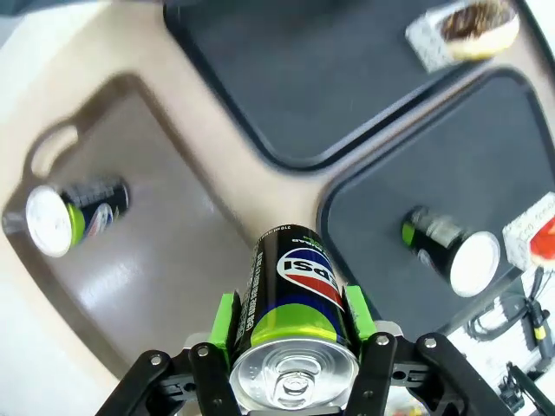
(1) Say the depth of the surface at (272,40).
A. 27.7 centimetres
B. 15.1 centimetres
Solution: A
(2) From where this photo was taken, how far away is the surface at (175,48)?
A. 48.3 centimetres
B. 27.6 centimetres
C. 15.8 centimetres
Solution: B
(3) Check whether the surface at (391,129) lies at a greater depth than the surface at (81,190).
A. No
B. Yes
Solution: B
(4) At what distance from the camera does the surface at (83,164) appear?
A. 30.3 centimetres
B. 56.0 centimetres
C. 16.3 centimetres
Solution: A
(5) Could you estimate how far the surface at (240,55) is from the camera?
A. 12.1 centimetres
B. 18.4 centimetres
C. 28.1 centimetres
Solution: C
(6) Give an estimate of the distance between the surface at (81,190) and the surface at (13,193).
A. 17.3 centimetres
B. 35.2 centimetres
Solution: A
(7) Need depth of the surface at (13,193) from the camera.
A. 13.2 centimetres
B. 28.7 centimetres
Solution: B
